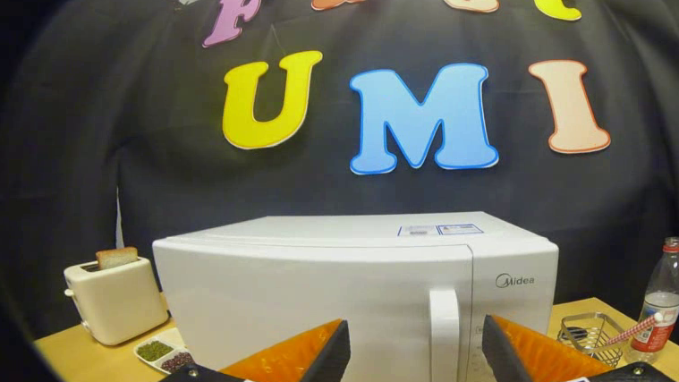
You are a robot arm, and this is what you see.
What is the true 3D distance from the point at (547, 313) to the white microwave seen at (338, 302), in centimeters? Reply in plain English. Somewhere around 16.5 centimetres.
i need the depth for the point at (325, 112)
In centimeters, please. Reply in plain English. It's roughly 69.3 centimetres from the lens.
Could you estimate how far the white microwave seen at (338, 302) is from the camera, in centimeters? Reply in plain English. Approximately 20.6 centimetres.
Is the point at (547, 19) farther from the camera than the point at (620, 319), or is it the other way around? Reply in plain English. The point at (547, 19) is further away.
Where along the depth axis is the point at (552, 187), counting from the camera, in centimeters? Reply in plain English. Close to 49.8 centimetres.
